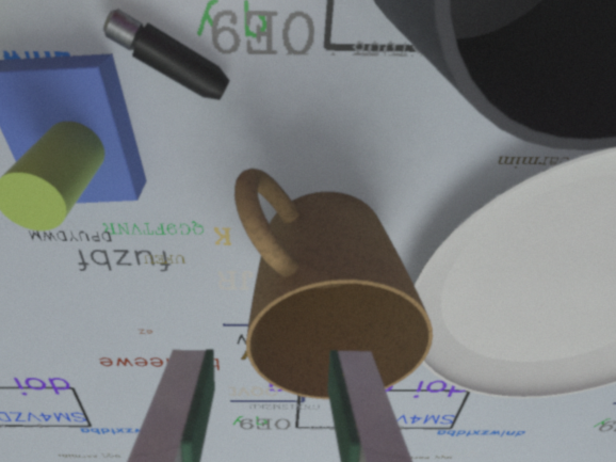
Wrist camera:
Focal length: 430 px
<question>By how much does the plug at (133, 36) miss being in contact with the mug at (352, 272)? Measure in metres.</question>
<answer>roughly 0.03 metres</answer>
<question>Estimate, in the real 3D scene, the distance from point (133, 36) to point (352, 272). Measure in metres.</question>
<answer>roughly 0.13 metres</answer>
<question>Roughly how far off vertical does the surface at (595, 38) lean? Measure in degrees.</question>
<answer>roughly 0°</answer>
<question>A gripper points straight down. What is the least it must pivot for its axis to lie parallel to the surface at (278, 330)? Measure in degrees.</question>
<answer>roughly 5°</answer>
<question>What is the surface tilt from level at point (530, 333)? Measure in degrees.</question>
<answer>roughly 0°</answer>
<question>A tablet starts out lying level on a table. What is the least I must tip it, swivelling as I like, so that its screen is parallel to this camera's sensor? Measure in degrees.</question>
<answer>roughly 37°</answer>
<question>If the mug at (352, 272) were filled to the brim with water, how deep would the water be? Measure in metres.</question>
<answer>roughly 0.07 metres</answer>
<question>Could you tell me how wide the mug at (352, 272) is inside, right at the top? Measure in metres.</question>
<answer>roughly 0.08 metres</answer>
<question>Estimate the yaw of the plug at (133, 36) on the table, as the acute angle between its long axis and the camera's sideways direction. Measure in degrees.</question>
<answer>roughly 35°</answer>
